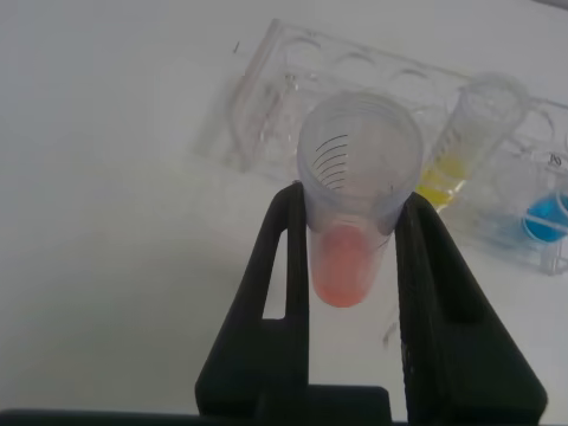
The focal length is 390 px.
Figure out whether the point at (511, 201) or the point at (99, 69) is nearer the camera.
The point at (511, 201).
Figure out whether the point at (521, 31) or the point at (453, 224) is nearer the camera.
The point at (453, 224).
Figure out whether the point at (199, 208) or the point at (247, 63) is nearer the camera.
The point at (199, 208).
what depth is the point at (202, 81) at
Close to 34.2 centimetres.
